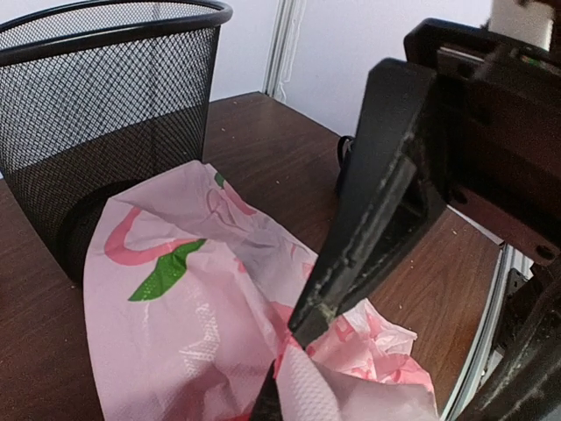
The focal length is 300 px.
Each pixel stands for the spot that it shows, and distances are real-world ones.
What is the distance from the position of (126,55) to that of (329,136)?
0.551 meters

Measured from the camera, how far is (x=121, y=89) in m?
0.143

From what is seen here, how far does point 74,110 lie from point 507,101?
0.193 metres

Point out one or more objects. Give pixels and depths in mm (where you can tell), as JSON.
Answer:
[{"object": "black wire-mesh bin", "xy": [114, 132]}, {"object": "crinkly pink plastic bag", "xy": [193, 316], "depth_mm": 101}]

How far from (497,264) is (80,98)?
24.34 inches

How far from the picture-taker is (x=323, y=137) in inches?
24.72

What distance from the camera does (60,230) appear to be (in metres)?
0.196

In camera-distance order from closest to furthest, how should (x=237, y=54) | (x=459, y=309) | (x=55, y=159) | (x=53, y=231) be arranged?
(x=55, y=159)
(x=53, y=231)
(x=459, y=309)
(x=237, y=54)

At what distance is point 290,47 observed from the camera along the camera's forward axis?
27.41 inches

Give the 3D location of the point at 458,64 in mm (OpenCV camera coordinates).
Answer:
(48, -43, 66)

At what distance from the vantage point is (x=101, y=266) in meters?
0.116

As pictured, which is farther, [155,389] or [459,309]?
[459,309]

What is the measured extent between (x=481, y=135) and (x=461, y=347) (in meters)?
0.363

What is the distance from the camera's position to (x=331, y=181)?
513 mm

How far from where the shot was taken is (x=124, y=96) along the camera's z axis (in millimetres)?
148

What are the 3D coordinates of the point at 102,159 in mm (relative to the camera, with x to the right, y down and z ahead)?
(-127, -41, 173)

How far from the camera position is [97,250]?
0.122 metres

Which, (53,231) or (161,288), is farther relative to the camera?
(53,231)
